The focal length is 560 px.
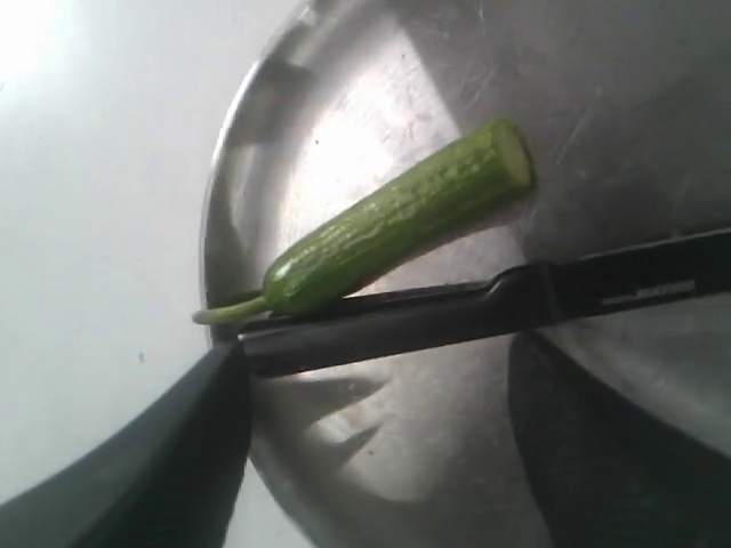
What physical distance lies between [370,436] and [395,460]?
0.013 meters

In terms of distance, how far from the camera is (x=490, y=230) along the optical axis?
191 millimetres

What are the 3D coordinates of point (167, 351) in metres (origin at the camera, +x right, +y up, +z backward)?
(-0.093, -0.049, -0.268)

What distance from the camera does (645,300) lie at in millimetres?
161

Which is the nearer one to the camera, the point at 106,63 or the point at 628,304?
the point at 628,304

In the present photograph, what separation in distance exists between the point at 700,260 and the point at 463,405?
0.290 ft

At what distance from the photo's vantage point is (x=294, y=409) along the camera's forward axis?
0.742 ft

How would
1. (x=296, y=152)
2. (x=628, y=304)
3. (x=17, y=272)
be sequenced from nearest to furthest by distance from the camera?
(x=628, y=304)
(x=296, y=152)
(x=17, y=272)

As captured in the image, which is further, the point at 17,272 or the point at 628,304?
the point at 17,272

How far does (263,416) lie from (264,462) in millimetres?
19

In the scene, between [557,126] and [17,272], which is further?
[17,272]

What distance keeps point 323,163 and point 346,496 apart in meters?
0.129

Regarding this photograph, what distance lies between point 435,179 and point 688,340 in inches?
3.51

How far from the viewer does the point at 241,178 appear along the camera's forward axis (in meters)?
0.229

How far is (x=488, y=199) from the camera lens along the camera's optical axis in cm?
16.6

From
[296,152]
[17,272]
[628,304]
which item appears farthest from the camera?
[17,272]

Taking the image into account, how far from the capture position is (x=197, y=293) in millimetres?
258

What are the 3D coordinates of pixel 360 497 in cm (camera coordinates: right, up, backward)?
(-0.1, -9.6, -21.7)

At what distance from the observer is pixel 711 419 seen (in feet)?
0.548

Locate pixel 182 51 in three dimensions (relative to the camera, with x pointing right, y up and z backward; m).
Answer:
(-0.081, 0.087, -0.253)

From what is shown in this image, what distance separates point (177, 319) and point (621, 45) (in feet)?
0.694

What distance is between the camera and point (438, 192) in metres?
0.166

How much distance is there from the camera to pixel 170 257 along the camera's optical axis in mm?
263
